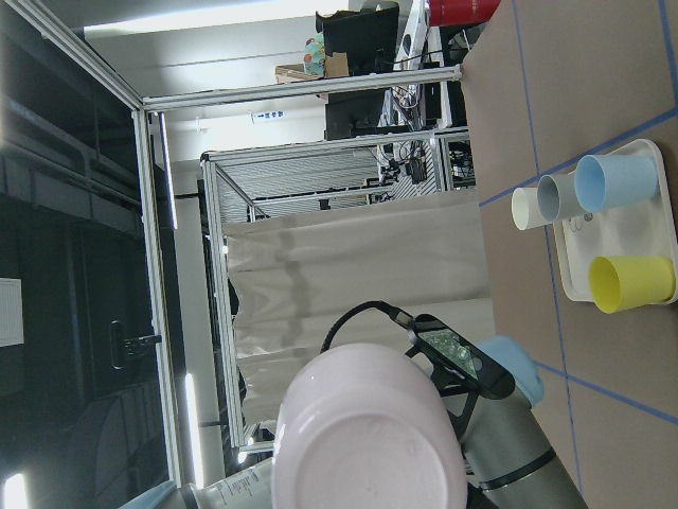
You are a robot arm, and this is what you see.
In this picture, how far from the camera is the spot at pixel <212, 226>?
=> Its depth is about 193.7 centimetres.
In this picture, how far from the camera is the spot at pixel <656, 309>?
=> Its depth is about 67.3 centimetres.
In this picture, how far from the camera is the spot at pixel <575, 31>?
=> Its depth is about 79.1 centimetres.
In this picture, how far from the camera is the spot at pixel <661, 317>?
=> Its depth is about 66.5 centimetres.
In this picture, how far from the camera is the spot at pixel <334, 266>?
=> Its depth is about 196.3 centimetres.
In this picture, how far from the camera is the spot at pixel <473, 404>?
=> Its depth is about 43.0 centimetres.
